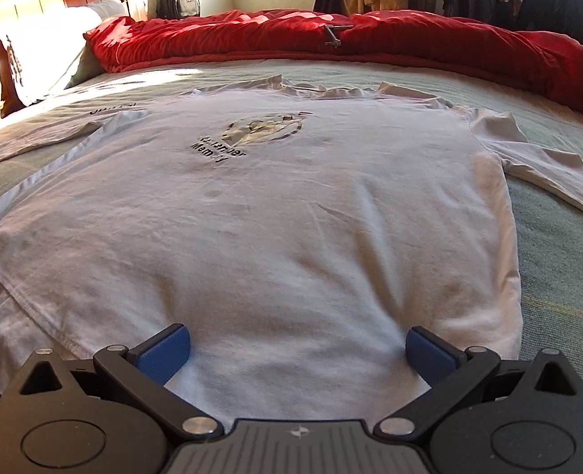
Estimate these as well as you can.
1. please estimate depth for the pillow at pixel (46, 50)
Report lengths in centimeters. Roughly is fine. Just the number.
87
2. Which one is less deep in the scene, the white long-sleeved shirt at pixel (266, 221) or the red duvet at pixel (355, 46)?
white long-sleeved shirt
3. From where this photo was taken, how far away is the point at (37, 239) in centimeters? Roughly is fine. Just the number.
21
